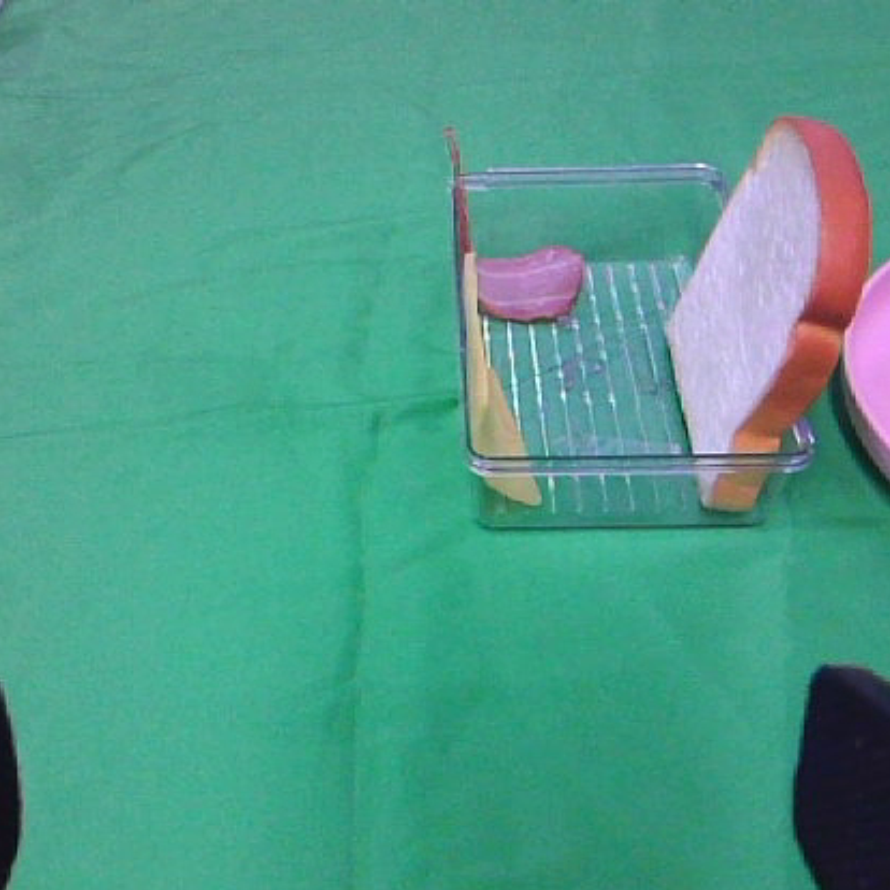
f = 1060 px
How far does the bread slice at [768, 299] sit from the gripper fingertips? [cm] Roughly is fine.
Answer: 32cm from the fingertips.
